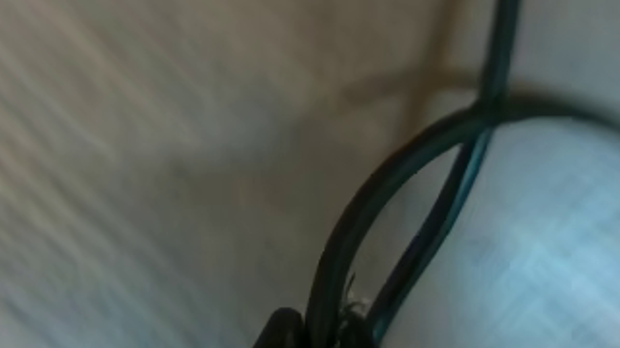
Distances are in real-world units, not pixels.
Q1. Pixel (140, 118) is how far from pixel (470, 26)?
A1. 76mm

Q2. please estimate depth for pixel (493, 107)
A2. 134mm

Q3. What's the depth of pixel (547, 343) in this frame?
A3. 138mm

Q4. What's the z-distance of pixel (470, 26) from the camera?
A4. 134mm

Q5. Would you say pixel (99, 263) sits under 80mm away from the camera?
A5. no

Q6. How far does the camera sit from pixel (105, 8)?
A6. 138mm

Q7. Depth of pixel (140, 118) from the viewer?
A7. 140mm

